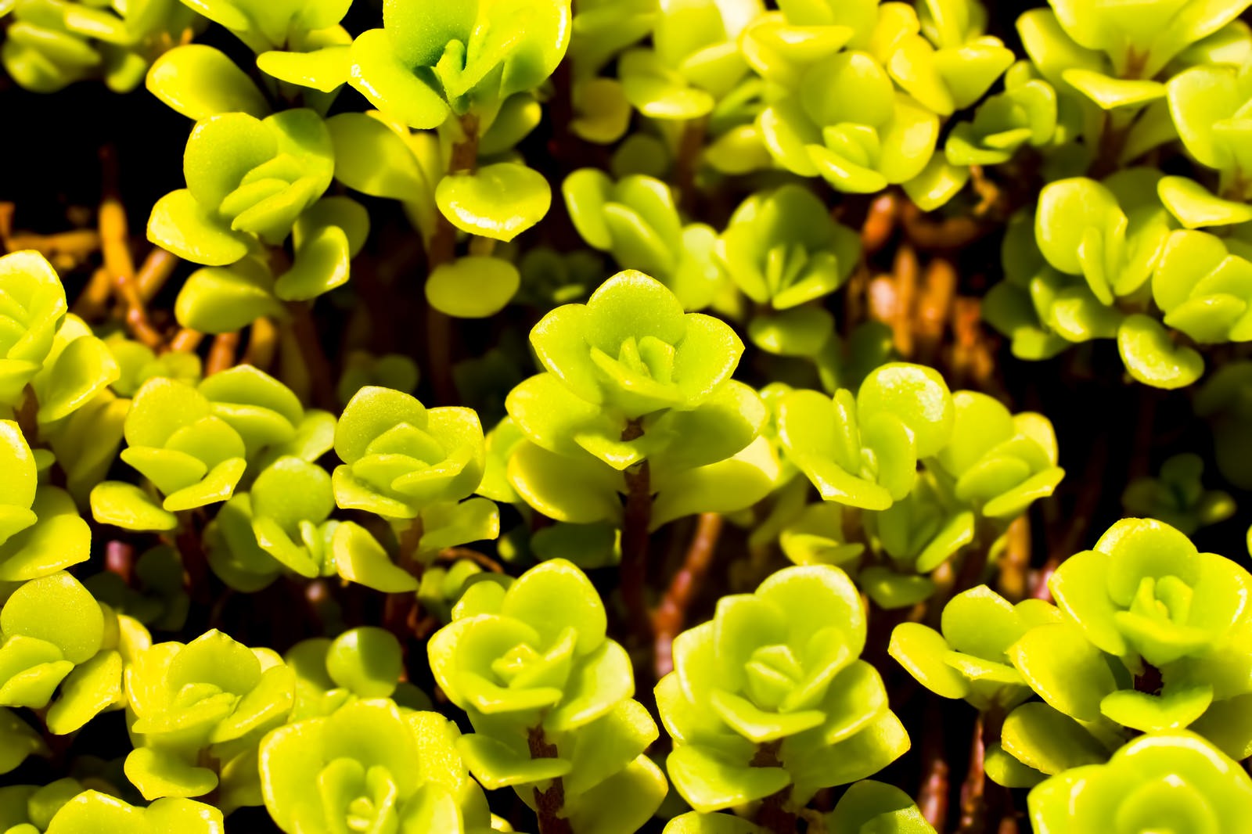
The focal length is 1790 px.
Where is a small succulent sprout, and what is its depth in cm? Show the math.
Pixel: (548, 698)
Endpoints: (481, 583), (626, 828)
Apparent size = sqrt((626 - 481)^2 + (828 - 583)^2) = 285 px
True size: about 1.7 cm
Depth = focal length * true size / apparent size = 1790 * 1.7 / 285 = 10.7 cm
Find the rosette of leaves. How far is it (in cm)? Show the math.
Pixel: (636, 411)
Endpoints: (523, 381), (771, 451)
Apparent size = sqrt((771 - 523)^2 + (451 - 381)^2) = 258 px
True size: about 1.6 cm
Depth = focal length * true size / apparent size = 1790 * 1.6 / 258 = 11.1 cm
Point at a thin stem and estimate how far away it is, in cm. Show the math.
Pixel: (441, 258)
Endpoints: (436, 396), (463, 116)
Apparent size = sqrt((463 - 436)^2 + (396 - 116)^2) = 281 px
True size: about 2.0 cm
Depth = focal length * true size / apparent size = 1790 * 2.0 / 281 = 12.7 cm
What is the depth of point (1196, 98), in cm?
12.2
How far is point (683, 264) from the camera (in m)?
0.130
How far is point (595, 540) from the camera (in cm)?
12.2
